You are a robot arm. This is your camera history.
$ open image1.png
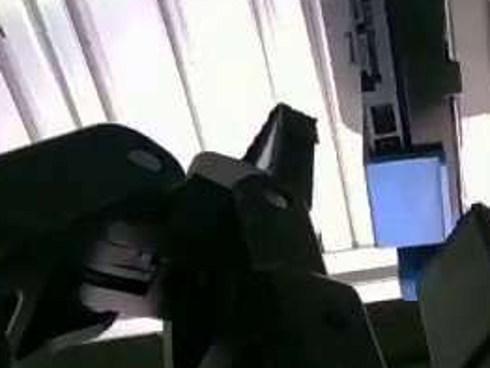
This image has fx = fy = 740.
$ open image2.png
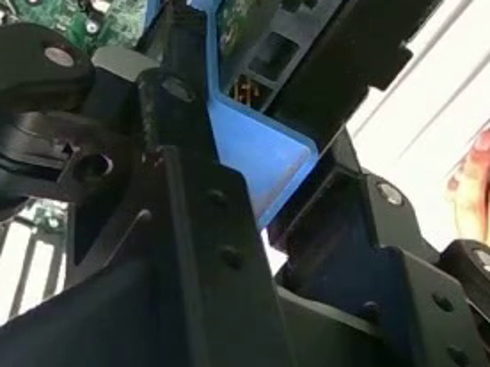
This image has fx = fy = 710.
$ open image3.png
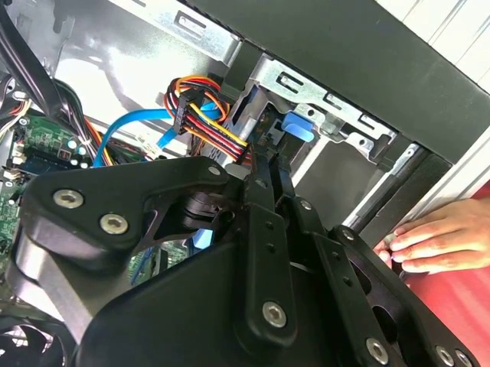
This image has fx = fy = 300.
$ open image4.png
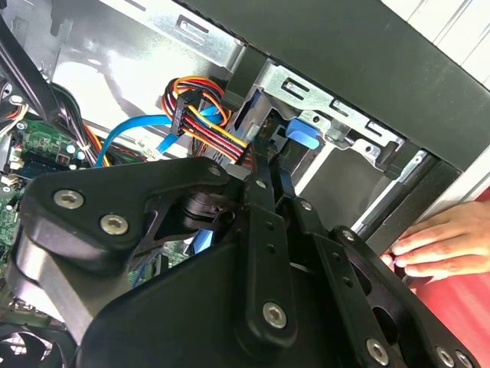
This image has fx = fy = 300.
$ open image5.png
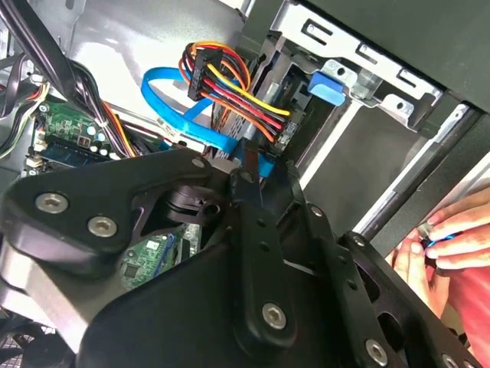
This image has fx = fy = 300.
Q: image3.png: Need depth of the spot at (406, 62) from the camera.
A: approximately 13.0cm
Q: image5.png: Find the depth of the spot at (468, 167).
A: approximately 14.8cm
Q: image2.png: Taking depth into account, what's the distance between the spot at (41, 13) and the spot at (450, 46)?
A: approximately 26.6cm
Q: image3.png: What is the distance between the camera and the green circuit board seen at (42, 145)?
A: approximately 28.5cm
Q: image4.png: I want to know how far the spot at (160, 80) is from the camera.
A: approximately 28.0cm
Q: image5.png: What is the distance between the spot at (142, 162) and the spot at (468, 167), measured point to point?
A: approximately 15.2cm
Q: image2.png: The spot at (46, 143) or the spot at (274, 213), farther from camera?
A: the spot at (274, 213)
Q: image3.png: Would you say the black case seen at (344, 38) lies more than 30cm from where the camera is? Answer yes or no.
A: no
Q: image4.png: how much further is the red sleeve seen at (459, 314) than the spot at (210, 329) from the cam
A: approximately 46.2cm
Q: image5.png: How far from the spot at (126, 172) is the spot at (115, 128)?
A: approximately 15.5cm
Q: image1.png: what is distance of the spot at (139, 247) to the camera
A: approximately 10.9cm
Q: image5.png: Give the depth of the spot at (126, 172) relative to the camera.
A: approximately 9.0cm
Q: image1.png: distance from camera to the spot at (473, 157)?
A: approximately 35.2cm
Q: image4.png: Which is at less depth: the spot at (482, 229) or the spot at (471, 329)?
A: the spot at (482, 229)
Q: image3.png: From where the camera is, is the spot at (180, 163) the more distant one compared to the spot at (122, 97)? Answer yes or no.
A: no
